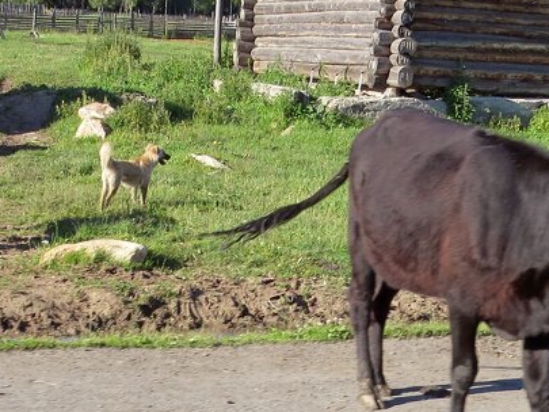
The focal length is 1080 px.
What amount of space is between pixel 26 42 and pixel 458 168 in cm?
3954

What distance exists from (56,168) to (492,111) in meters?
8.35

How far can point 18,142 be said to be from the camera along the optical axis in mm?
17172

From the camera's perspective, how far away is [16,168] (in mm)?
14261

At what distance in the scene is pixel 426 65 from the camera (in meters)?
18.9

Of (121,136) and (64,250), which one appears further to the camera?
(121,136)

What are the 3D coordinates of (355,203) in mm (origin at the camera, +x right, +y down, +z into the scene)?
(427, -14, 5986)

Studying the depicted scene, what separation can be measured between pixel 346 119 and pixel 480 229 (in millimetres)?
12803

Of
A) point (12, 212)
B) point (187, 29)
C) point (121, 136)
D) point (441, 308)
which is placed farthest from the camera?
point (187, 29)

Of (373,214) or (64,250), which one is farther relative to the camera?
(64,250)

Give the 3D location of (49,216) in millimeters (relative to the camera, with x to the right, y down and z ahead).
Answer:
(-2355, 111, 11148)

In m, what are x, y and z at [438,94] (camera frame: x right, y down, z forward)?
(2.80, -1.96, 19.39)

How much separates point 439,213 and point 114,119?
1233cm

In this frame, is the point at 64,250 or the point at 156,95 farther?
the point at 156,95

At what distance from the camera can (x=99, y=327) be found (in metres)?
7.72

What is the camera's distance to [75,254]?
358 inches

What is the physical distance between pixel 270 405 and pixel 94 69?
1991 cm

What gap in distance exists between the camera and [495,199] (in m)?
5.25

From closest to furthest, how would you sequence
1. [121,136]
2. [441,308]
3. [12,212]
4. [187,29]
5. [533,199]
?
[533,199], [441,308], [12,212], [121,136], [187,29]

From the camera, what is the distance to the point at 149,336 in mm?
7437

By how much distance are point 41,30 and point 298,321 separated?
5568 centimetres

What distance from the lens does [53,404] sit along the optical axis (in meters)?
5.79

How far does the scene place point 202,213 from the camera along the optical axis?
1110 cm
